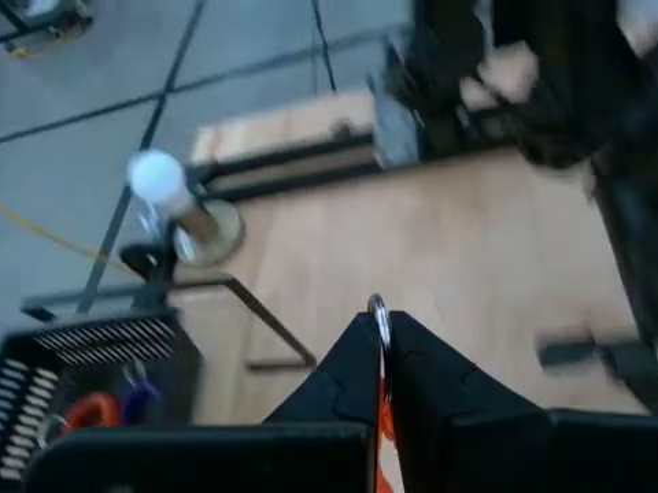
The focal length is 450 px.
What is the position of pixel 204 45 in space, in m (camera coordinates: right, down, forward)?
(-0.771, -1.248, 2.760)

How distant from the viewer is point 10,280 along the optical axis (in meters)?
2.111

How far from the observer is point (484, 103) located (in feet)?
1.780

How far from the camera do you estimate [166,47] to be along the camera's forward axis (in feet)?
9.658

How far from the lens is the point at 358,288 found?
18.89 inches

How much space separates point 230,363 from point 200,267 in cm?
14.8

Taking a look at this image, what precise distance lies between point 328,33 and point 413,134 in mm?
2094

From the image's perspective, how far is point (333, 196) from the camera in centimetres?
56.6

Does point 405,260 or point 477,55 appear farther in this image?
point 405,260

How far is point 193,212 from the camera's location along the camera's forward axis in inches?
21.04

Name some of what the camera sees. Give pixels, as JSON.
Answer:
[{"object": "orange rubber-band ring", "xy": [381, 403]}]

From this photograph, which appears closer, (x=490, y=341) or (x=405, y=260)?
(x=490, y=341)

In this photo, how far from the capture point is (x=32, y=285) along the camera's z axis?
2037 mm

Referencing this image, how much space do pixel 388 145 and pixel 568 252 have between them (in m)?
0.239

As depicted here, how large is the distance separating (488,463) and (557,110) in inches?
11.65

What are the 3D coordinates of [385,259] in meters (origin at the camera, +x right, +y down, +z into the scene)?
(0.062, 0.014, 0.488)

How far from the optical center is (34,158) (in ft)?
8.860
